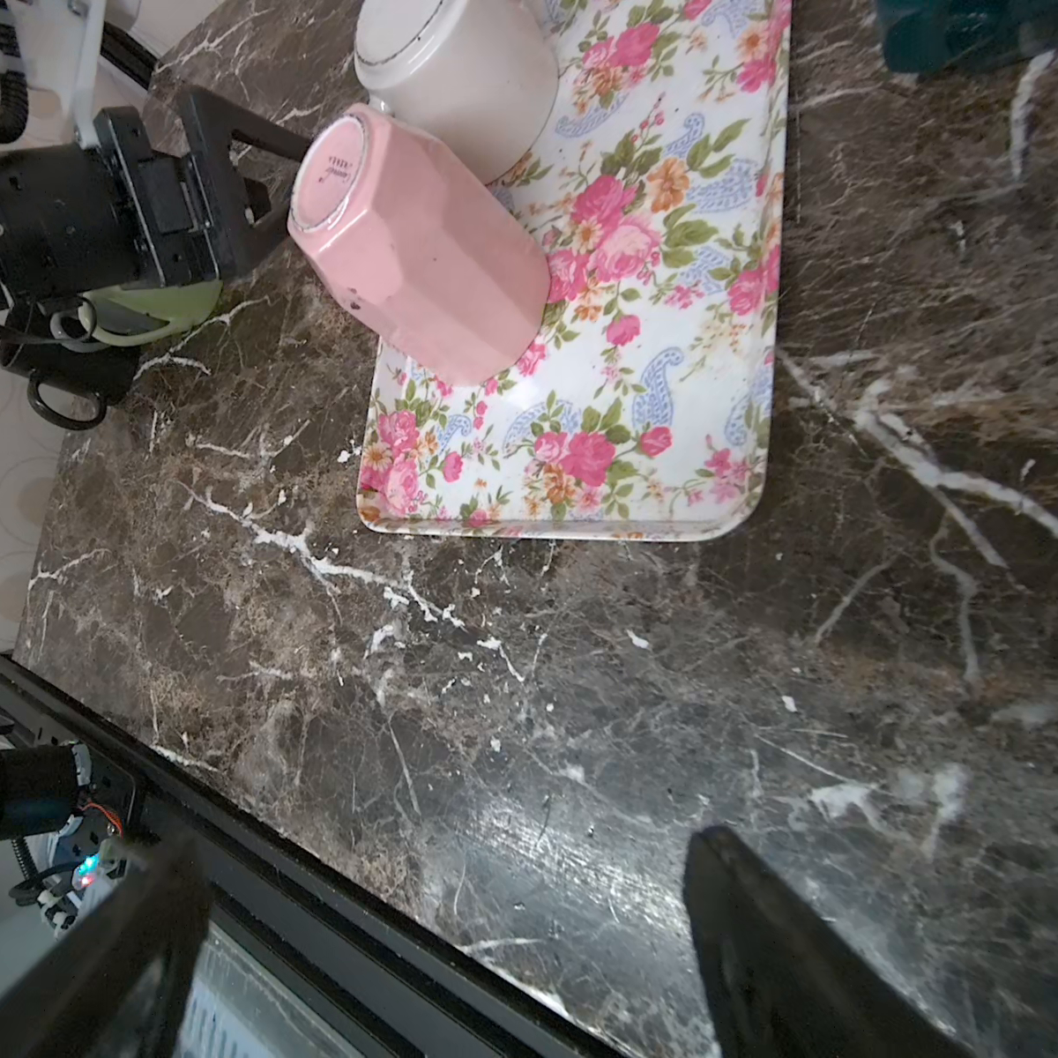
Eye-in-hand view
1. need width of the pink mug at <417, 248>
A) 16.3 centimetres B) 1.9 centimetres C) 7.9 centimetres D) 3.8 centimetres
C) 7.9 centimetres
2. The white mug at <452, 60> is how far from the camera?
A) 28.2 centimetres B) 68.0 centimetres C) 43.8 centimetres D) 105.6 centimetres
A) 28.2 centimetres
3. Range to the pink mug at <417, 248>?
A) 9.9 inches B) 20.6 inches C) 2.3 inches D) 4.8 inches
A) 9.9 inches
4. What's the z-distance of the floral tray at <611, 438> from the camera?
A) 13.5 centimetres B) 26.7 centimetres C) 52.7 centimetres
B) 26.7 centimetres
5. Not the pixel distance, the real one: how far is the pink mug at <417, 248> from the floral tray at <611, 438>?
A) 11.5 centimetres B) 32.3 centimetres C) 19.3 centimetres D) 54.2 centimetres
A) 11.5 centimetres
